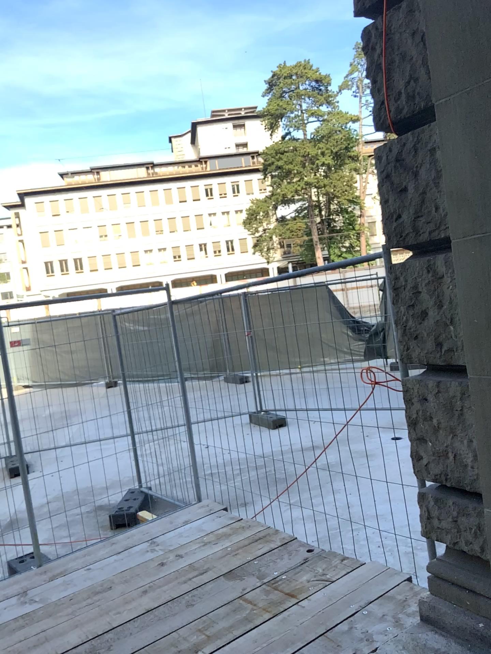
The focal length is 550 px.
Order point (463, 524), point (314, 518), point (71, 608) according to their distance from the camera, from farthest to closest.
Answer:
point (314, 518) → point (71, 608) → point (463, 524)

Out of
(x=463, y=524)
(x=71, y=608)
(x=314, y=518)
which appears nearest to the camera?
(x=463, y=524)

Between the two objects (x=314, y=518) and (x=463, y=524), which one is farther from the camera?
(x=314, y=518)

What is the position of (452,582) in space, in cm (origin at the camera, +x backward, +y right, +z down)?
(-231, 88, 111)

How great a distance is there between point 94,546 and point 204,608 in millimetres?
1277

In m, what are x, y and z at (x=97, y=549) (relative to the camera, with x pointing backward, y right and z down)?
(-3.69, -0.99, 1.55)

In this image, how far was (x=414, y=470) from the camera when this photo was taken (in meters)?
2.37

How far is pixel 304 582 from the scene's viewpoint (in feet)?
9.51

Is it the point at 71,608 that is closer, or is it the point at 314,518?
the point at 71,608

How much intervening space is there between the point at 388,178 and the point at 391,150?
0.37 ft

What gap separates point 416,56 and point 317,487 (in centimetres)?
374

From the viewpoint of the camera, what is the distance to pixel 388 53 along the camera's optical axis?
7.37 ft

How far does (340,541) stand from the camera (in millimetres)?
3977

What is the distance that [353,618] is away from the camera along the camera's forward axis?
2.53 metres

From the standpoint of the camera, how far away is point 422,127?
84.8 inches

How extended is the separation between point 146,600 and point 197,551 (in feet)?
1.79

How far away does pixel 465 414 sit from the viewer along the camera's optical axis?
2.12 meters

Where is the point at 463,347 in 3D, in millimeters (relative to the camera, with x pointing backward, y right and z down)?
(-2006, 803, 101)

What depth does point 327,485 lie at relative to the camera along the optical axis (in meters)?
4.87

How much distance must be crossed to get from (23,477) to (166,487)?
1561mm

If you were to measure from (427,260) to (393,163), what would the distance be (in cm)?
43

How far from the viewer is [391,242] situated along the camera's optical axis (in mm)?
2359
